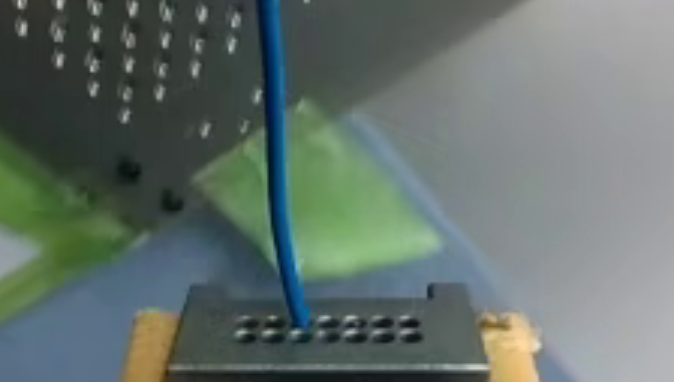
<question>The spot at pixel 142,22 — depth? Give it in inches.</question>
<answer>Approximately 14.8 in</answer>
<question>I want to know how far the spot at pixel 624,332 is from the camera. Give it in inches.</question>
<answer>Approximately 23.5 in</answer>
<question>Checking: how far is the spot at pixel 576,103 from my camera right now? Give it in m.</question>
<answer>Approximately 0.454 m</answer>
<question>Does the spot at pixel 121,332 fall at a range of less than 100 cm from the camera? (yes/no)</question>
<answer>Yes</answer>
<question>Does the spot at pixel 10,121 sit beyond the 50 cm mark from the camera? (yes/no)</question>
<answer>No</answer>
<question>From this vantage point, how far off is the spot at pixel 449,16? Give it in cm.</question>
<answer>Approximately 40.2 cm</answer>
